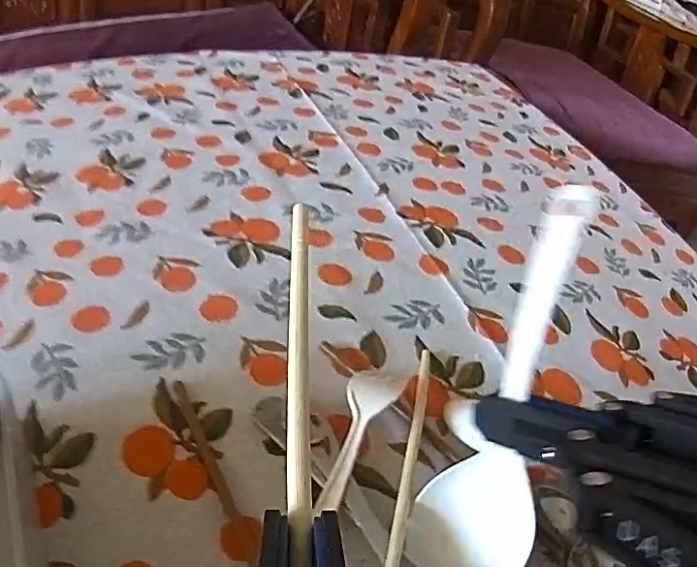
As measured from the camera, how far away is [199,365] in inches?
11.34

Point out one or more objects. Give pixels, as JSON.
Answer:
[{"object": "chopstick", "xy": [300, 343]}]

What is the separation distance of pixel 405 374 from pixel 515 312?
10.1 centimetres

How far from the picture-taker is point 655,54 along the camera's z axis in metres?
1.249

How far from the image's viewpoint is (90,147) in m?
0.438

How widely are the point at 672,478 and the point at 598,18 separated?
161.4cm

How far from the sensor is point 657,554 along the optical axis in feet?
0.405

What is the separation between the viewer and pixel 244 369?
29.1 cm

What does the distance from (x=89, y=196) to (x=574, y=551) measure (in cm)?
36.8

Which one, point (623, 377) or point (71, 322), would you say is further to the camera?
point (623, 377)

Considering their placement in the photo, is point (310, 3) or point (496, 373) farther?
point (310, 3)

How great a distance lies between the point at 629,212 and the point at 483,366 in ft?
0.994

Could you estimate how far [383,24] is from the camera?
88.4 cm

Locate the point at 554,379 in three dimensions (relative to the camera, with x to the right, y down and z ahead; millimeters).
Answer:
(120, 52, 328)

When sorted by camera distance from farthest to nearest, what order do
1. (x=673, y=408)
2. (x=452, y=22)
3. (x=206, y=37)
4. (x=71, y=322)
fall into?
1. (x=206, y=37)
2. (x=452, y=22)
3. (x=71, y=322)
4. (x=673, y=408)

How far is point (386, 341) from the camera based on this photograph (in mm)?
325

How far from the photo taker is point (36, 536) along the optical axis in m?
0.181

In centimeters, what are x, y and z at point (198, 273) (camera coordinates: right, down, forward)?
(-8.7, -0.7, 34.1)
